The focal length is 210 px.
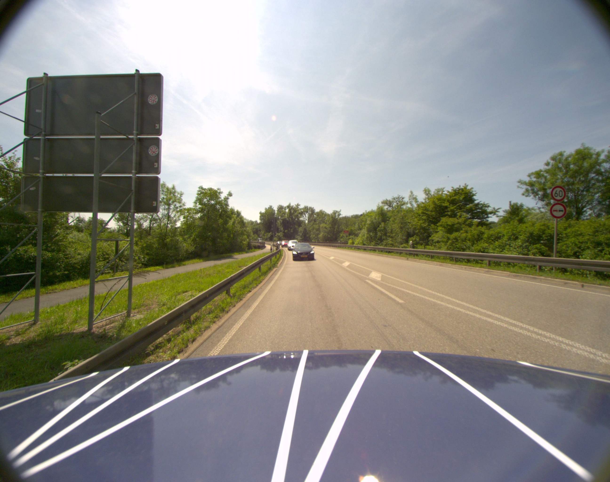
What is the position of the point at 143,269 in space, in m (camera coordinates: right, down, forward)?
(-10.45, 1.68, 13.77)

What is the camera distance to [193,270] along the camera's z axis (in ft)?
44.8

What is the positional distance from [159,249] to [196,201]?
641cm

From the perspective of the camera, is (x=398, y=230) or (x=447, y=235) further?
(x=398, y=230)

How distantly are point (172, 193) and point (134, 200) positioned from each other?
14.5 meters

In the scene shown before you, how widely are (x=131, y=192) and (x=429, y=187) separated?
29.9 metres

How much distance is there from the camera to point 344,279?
9164 millimetres

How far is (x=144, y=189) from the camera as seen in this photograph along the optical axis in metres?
4.29

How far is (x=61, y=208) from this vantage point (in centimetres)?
439

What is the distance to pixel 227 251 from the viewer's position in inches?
990

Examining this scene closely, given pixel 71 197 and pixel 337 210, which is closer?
pixel 71 197

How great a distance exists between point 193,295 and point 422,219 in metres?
22.7

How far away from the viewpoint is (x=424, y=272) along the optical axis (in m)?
10.3

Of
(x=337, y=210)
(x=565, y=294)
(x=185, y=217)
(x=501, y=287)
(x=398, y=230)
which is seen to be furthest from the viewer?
(x=337, y=210)

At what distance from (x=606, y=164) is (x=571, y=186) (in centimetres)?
342

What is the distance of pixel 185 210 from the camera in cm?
2071

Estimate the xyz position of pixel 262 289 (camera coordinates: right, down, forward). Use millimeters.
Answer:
(-1563, 1629, 7630)

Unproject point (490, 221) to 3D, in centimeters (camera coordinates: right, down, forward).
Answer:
(1643, -192, 1913)

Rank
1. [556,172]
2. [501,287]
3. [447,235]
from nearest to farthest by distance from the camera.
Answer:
[501,287] < [447,235] < [556,172]

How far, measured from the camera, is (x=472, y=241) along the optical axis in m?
13.7

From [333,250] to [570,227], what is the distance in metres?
23.7

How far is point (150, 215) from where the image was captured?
4.26m

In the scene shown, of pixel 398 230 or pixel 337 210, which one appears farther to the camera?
pixel 337 210
